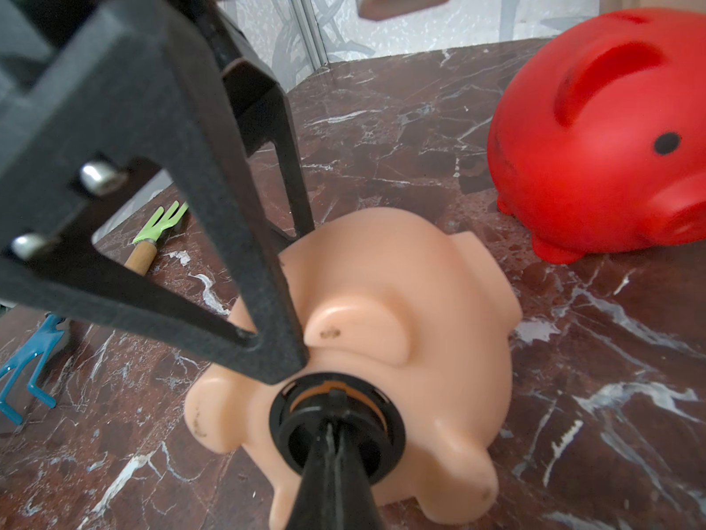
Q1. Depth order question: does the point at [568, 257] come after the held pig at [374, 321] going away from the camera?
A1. yes

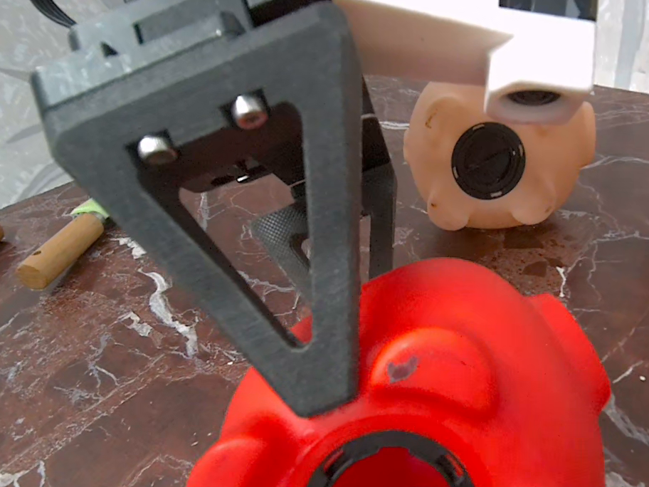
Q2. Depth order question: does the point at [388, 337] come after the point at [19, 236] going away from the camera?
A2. no

